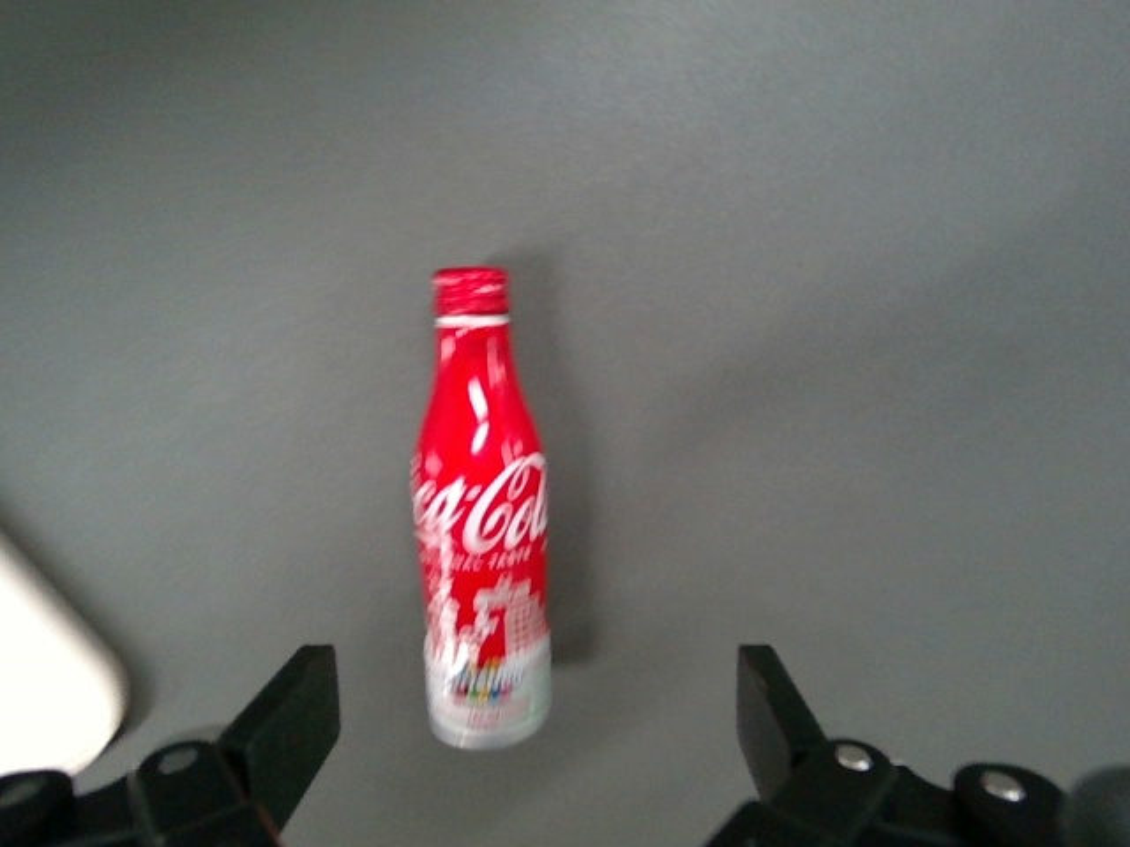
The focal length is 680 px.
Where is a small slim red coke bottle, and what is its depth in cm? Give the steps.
Pixel: (481, 512)
Opposite edges: (475, 267), (485, 748)
Size in the image = √((485 − 475)² + (748 − 267)²) = 481 px
Actual size ≈ 17.5 cm
Distance from the camera = focal length × actual size ÷ size in the image = 680 × 17.5 ÷ 481 = 24.7 cm
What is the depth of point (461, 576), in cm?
23.4
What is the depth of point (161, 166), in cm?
27.1
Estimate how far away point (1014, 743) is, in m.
0.326
